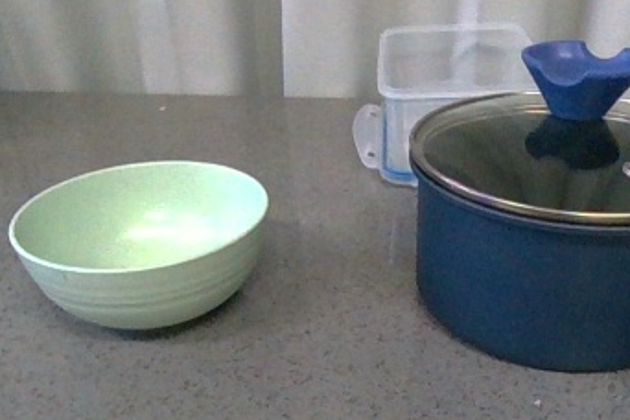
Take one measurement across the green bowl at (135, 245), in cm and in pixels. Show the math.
Real size ≈ 11.2 cm
Edge pixels: (25, 265), (259, 226)
Size in the image = √((259 − 25)² + (265 − 226)²) = 237 px
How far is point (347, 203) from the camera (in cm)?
52.3
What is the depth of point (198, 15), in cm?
70.5
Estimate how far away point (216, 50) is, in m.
0.72
